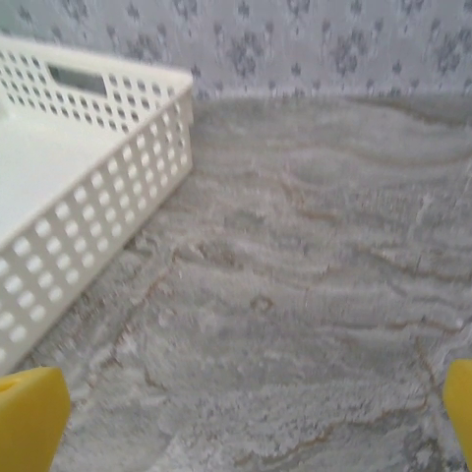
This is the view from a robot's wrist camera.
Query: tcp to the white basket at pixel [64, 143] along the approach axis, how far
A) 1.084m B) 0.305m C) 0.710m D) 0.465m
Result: B)
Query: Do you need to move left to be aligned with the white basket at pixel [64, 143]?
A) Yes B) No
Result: A)
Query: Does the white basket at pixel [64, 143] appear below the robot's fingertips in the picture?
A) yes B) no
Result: B)
